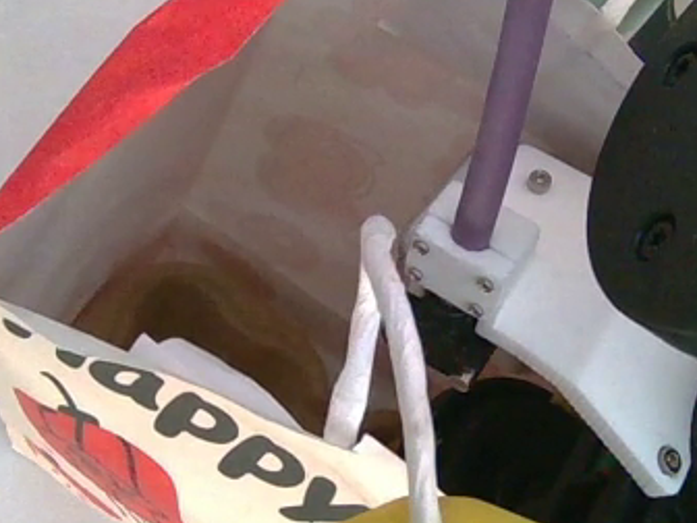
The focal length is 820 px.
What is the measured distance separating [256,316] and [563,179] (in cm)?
19.9

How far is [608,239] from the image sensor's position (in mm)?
100

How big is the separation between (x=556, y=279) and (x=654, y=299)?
0.271ft

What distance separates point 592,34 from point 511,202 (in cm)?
6.2

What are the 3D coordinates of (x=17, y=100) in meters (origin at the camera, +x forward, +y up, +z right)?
(0.396, 0.076, -0.155)

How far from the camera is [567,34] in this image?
0.21 m

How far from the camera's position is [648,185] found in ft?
0.32

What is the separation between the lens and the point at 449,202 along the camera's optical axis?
0.17 metres

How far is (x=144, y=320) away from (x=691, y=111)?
28.1 centimetres

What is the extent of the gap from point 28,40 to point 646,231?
38.2 cm

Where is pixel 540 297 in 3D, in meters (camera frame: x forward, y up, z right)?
(0.167, -0.007, 0.040)

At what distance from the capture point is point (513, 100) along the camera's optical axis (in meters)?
0.14

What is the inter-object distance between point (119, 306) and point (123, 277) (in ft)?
0.04

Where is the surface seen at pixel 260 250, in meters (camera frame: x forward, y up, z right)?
(0.345, 0.005, -0.036)

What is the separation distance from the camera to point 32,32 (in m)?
0.41

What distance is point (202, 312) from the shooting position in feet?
1.15

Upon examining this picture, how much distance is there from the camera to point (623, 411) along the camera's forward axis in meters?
0.16

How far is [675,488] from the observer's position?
0.16m
